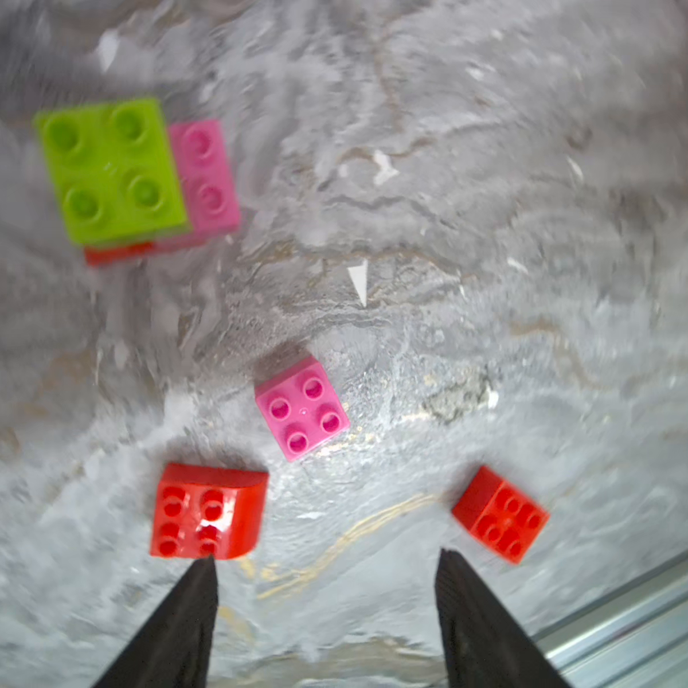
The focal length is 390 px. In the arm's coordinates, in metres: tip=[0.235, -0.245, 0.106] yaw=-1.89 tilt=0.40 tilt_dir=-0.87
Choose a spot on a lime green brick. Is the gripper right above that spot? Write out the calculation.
Lime green brick: at (111, 169)
Going straight down, the gripper lands at: (291, 456)
Offset right in the image: about -0.052 m
Offset up in the image: about 0.094 m
Image right, in the arm's axes = (cos(yaw), sin(yaw)) = (cos(-1.89), sin(-1.89)) = (-0.314, -0.949)
Image up, in the arm's axes = (-sin(yaw), cos(yaw)) = (0.949, -0.314)
Move = offset right * image right + offset up * image up = -0.052 * (-0.314, -0.949) + 0.094 * (0.949, -0.314) = (0.106, 0.020) m
Goal = tip + move = (0.235, -0.245) + (0.106, 0.020) = (0.341, -0.225) m
Length of the move = sqrt(0.106^2 + 0.020^2) = 0.108 m
Lined up (within 0.02 m)? 0.108 >= 0.02, so no
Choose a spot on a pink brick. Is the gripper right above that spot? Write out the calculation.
Pink brick: at (301, 407)
Going straight down, the gripper lands at: (291, 456)
Offset right in the image: about 0.004 m
Offset up in the image: about 0.018 m
Image right, in the arm's axes = (cos(yaw), sin(yaw)) = (cos(-1.89), sin(-1.89)) = (-0.314, -0.949)
Image up, in the arm's axes = (-sin(yaw), cos(yaw)) = (0.949, -0.314)
Move = offset right * image right + offset up * image up = 0.004 * (-0.314, -0.949) + 0.018 * (0.949, -0.314) = (0.016, -0.009) m
Goal = tip + move = (0.235, -0.245) + (0.016, -0.009) = (0.251, -0.254) m
Length of the move = sqrt(0.016^2 + (-0.009)^2) = 0.018 m
Lined up (within 0.02 m)? 0.018 < 0.02, so yes
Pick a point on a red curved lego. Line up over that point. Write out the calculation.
Red curved lego: at (207, 512)
Going straight down, the gripper lands at: (291, 456)
Offset right in the image: about -0.035 m
Offset up in the image: about -0.020 m
Image right, in the arm's axes = (cos(yaw), sin(yaw)) = (cos(-1.89), sin(-1.89)) = (-0.314, -0.949)
Image up, in the arm's axes = (-sin(yaw), cos(yaw)) = (0.949, -0.314)
Move = offset right * image right + offset up * image up = -0.035 * (-0.314, -0.949) + (-0.020) * (0.949, -0.314) = (-0.008, 0.039) m
Goal = tip + move = (0.235, -0.245) + (-0.008, 0.039) = (0.227, -0.206) m
Length of the move = sqrt((-0.008)^2 + 0.039^2) = 0.040 m
Lined up before the move (within 0.02 m)? 0.040 >= 0.02, so no
